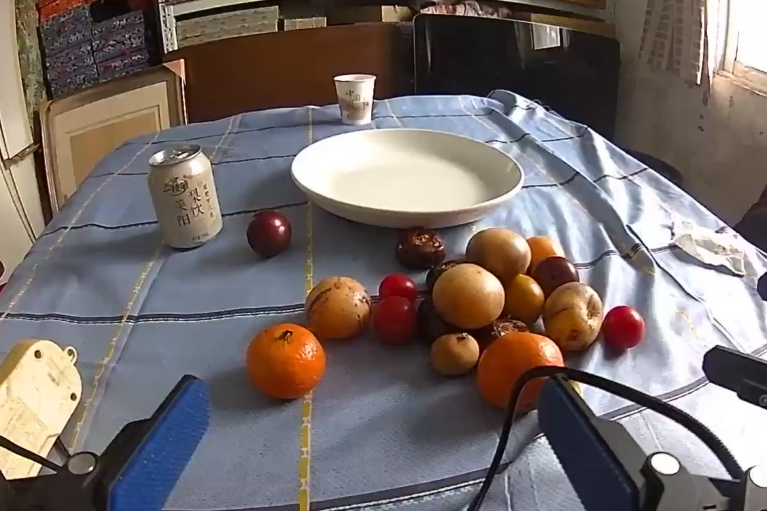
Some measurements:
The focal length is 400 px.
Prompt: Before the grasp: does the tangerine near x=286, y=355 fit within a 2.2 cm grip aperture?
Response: No

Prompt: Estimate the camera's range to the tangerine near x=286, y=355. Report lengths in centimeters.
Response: About 21.4 cm.

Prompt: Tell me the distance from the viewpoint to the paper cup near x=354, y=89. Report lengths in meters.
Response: Its depth is about 0.641 m.

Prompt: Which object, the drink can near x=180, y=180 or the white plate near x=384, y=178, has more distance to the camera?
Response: the white plate

